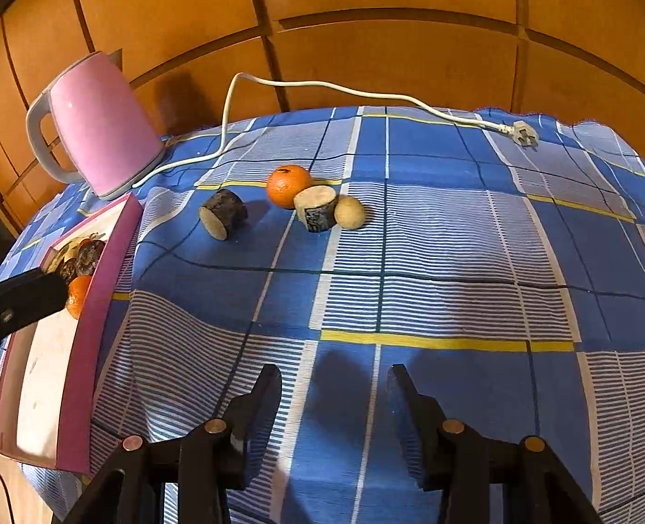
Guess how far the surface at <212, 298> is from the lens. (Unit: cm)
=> It's roughly 18.8 cm from the lens.
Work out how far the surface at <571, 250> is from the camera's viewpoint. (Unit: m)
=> 0.166 m, roughly.
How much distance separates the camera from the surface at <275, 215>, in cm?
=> Somewhere near 24.0 cm.
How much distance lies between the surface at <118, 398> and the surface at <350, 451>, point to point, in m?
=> Roughly 0.155 m.
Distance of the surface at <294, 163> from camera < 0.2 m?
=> Nope
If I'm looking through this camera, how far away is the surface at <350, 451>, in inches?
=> Depth: 4.4 in.
